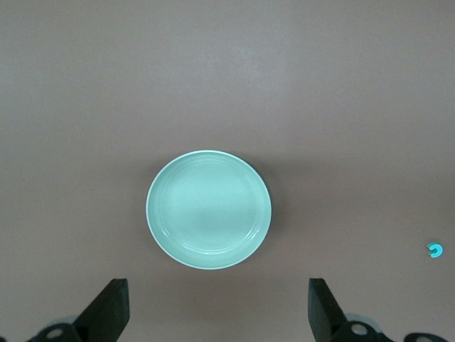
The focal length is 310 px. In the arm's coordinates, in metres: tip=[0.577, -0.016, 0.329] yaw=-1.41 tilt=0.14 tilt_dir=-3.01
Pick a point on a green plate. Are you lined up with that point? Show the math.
Green plate: at (209, 205)
Going straight down, the gripper lands at: (232, 163)
Gap right in the image ~ -0.040 m
Gap up in the image ~ -0.068 m
Image right, in the arm's axes = (cos(yaw), sin(yaw)) = (cos(-1.41), sin(-1.41)) = (0.160, -0.987)
Image up, in the arm's axes = (-sin(yaw), cos(yaw)) = (0.987, 0.160)
Move = gap right * image right + gap up * image up = -0.040 * (0.160, -0.987) + (-0.068) * (0.987, 0.160) = (-0.074, 0.029) m
New position = tip + move = (0.577, -0.016) + (-0.074, 0.029) = (0.503, 0.013) m
Length of the move = sqrt((-0.074)**2 + 0.029**2) = 0.079 m
Lined up (within 0.02 m)? 0.079 >= 0.02, so no
